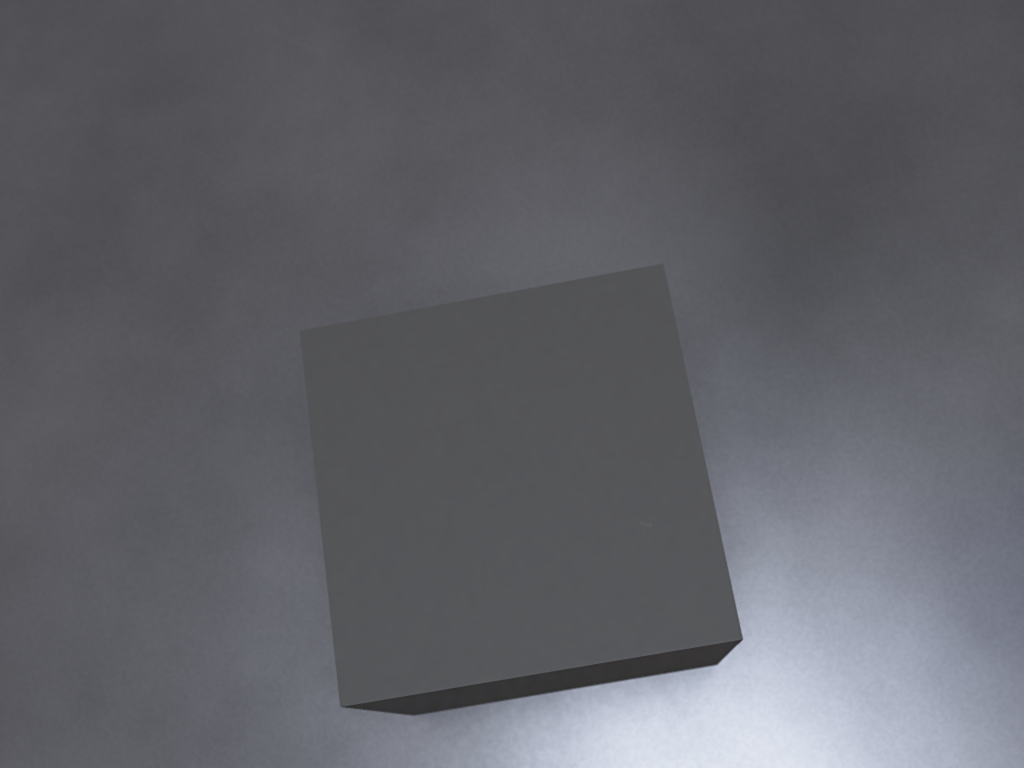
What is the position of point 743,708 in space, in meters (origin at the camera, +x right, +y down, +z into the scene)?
(0.045, 0.063, 0.230)

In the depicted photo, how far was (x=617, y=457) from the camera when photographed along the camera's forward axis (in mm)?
184

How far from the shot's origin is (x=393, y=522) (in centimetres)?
18.5

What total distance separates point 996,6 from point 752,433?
4.54 inches

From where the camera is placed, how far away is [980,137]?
25.9 cm

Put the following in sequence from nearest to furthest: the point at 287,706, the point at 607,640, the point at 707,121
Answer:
1. the point at 607,640
2. the point at 287,706
3. the point at 707,121

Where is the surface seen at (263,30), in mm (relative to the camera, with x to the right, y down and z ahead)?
(-60, -86, 286)

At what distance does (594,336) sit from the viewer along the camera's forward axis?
0.624 ft

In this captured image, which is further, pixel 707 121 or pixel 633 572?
pixel 707 121

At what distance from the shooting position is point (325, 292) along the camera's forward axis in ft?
0.867

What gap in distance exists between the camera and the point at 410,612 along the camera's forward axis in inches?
7.11

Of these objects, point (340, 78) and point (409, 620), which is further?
point (340, 78)

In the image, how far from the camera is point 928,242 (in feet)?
0.831

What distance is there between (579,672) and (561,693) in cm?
4.8

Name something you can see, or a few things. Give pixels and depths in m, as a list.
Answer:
- cube (514, 497): 0.184 m

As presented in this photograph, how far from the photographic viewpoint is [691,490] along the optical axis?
181 mm

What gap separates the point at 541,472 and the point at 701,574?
29 millimetres

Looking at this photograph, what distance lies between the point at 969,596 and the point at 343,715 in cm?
12.6
